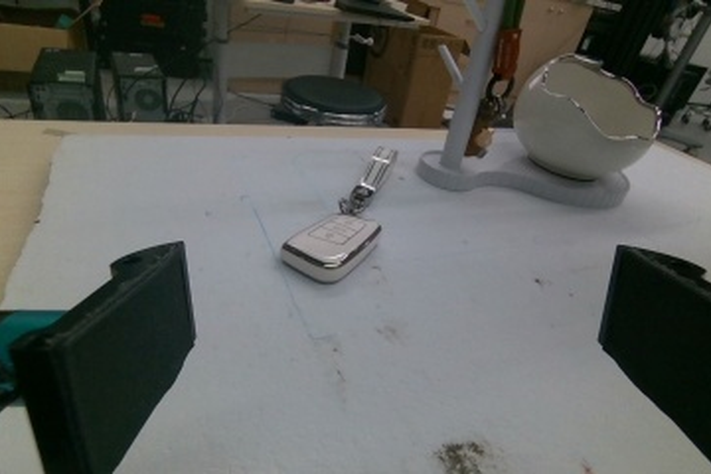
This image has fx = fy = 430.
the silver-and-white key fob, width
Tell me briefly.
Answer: Around 1.5 inches across.
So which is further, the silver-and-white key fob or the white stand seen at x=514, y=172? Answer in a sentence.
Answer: I think the white stand.
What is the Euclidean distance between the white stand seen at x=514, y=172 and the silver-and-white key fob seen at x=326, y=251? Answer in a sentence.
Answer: It comes to 9.8 inches.
